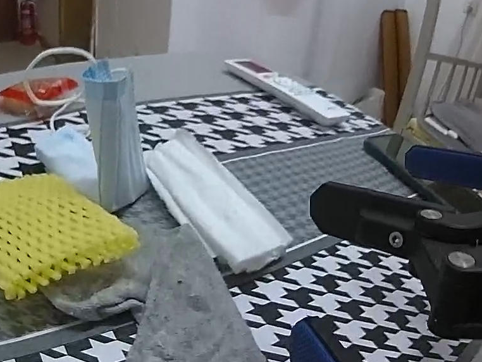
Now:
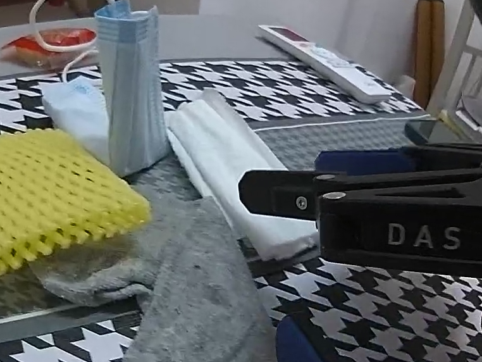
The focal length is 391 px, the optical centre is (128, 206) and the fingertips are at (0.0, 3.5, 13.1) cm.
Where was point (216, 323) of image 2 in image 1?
[199, 325]
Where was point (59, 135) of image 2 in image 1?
[54, 179]
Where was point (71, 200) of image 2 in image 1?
[73, 234]
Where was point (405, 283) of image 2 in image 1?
[365, 283]
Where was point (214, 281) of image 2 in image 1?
[195, 292]
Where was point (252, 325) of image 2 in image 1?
[230, 325]
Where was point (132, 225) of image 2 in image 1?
[124, 252]
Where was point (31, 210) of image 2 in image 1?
[41, 244]
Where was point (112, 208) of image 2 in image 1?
[107, 239]
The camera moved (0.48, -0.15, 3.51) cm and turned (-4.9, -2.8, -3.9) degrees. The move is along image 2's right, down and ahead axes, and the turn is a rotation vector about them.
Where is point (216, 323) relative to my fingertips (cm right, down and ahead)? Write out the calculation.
Match in image 1: (199, 325)
Lens distortion: small
With the camera's turn undone = (199, 325) rotated by (4.9, 2.8, 3.9) degrees = (210, 295)
Parallax in y = 295 - 323 = -28 px
Pixels from centre = 295 - 206 = 89 px
Depth = (focal length * move down - pixels from centre * move ahead) / parallax = (391 * (-0.15) - 89 * 3.51) / (-28) = (-58.65 - 312.39) / (-28) = -371.04 / (-28) = 13.3 cm
Right of the camera ≈ 3.1 cm
Down from the camera ≈ 4.2 cm
From the fingertips = (right, down, depth) - fingertips = (3.1, 4.2, 13.3) - (0.0, 3.5, 13.1) = (3.1, 0.7, 0.2) cm
Is that point where the fingertips would close? maybe
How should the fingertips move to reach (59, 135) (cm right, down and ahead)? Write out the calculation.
Match in image 1: (54, 179)
Lens distortion: small
With the camera's turn undone = (54, 179) rotated by (4.9, 2.8, 3.9) degrees = (76, 141)
Parallax in x = 76 - 59 = 17 px
Pixels from centre = 76 - 128 = -52 px
Depth = (focal length * move right - pixels from centre * move ahead) / parallax = (391 * 0.48 - (-52) * 3.51) / 17 = (187.68 - (-182.52)) / 17 = 370.2 / 17 = 21.8 cm
Right of the camera = (x - centre x) * depth / focal length = (59 - 128) * 21.8 / 391 = -3.8 cm
Down from the camera = (y - centre y) * depth / focal length = (135 - 206) * 21.8 / 391 = -4.0 cm
From the fingertips = (right, down, depth) - fingertips = (-3.8, -4.0, 21.8) - (0.0, 3.5, 13.1) = (-3.8, -7.5, 8.7) cm
Is that point where the fingertips would close? no
